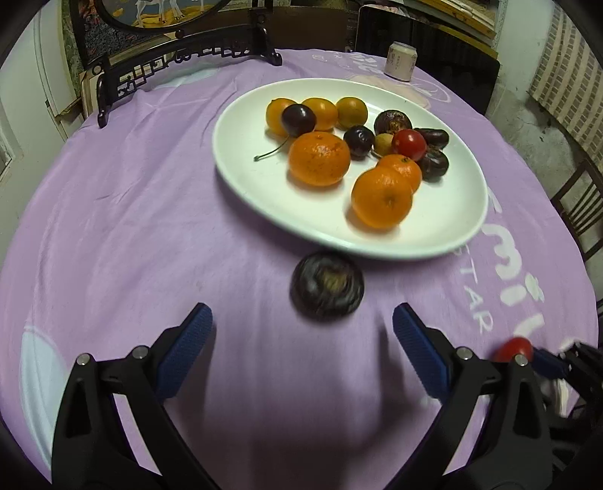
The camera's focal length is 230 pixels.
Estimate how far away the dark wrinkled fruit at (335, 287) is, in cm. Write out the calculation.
Actual size: about 4.0 cm
Opposite edges: (291, 281), (363, 291)
Size in the image = sqrt((363 - 291)^2 + (291 - 281)^2) = 73 px
Depth = focal length * actual size / size in the image = 230 * 4.0 / 73 = 12.6 cm
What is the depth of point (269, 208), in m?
0.125
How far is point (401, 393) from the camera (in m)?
0.105
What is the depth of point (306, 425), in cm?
9.4
